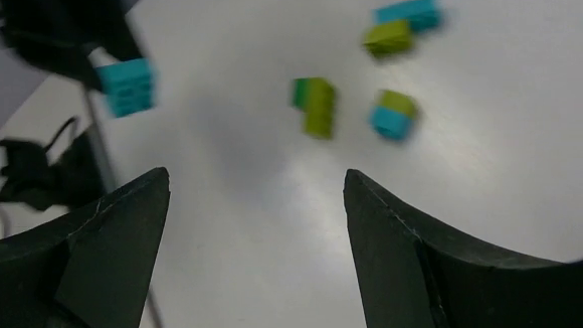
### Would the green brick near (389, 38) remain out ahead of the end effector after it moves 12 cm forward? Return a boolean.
true

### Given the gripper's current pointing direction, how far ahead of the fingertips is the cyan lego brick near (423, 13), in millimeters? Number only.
262

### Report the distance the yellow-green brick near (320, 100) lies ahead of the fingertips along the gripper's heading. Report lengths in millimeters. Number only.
218

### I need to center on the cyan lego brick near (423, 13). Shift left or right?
right

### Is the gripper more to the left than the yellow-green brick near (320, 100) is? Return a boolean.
true

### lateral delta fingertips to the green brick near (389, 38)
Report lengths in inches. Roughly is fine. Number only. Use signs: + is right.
5

